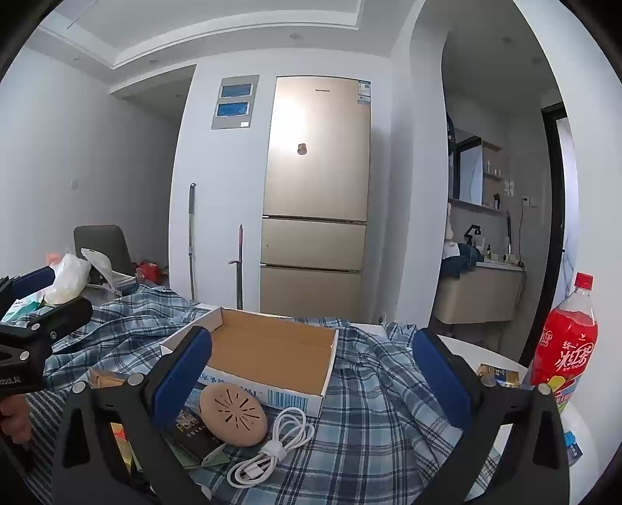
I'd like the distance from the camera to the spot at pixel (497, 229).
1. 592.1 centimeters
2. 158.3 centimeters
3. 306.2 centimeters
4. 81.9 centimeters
2. 158.3 centimeters

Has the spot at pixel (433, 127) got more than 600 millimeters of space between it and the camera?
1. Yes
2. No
1. Yes

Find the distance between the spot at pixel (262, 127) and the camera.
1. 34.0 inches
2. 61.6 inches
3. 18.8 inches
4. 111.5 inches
2. 61.6 inches

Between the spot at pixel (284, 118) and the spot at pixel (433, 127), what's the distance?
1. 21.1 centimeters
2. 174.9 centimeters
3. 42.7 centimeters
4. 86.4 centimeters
4. 86.4 centimeters

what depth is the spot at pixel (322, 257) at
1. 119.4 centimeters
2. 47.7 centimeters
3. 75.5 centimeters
1. 119.4 centimeters

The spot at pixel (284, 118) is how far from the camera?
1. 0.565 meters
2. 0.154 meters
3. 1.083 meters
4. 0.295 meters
3. 1.083 meters

